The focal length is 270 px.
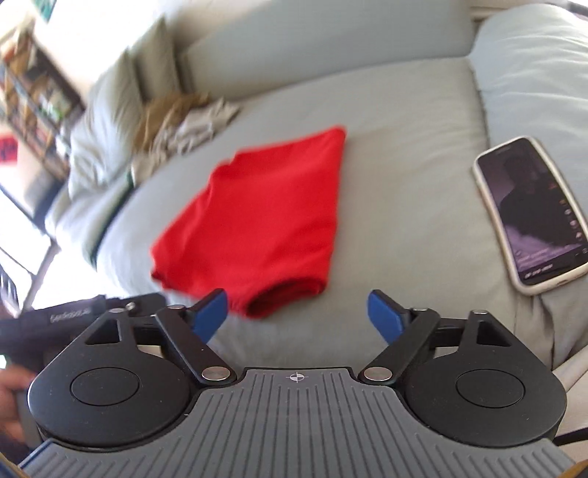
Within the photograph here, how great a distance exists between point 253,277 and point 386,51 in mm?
557

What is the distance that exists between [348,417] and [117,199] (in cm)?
84.0

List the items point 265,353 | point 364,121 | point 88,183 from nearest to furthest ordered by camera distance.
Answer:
1. point 265,353
2. point 364,121
3. point 88,183

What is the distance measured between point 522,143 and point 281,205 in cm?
27.0

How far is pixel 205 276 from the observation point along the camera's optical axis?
261 millimetres

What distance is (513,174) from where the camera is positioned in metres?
0.201

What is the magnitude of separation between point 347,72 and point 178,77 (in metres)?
0.645

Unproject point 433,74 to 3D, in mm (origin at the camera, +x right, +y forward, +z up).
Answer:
(245, 400, 294)

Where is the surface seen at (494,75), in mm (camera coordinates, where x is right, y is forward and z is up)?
(295, 287, 240)

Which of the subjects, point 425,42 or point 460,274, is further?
point 425,42

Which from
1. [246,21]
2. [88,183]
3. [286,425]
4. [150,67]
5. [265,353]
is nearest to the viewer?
[286,425]

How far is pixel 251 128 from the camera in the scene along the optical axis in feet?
1.765

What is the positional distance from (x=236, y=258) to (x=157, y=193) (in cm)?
38.2

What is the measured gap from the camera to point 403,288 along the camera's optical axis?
7.74 inches

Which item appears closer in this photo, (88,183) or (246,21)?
(246,21)

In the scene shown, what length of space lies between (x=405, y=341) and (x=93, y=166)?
1.354 metres

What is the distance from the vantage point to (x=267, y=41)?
603 mm

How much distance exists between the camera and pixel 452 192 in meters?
0.240

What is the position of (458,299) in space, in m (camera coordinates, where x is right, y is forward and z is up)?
(0.116, 0.174, -0.048)

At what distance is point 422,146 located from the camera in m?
0.301

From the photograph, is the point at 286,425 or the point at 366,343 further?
the point at 366,343

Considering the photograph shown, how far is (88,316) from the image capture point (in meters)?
0.155

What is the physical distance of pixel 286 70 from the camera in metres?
0.630
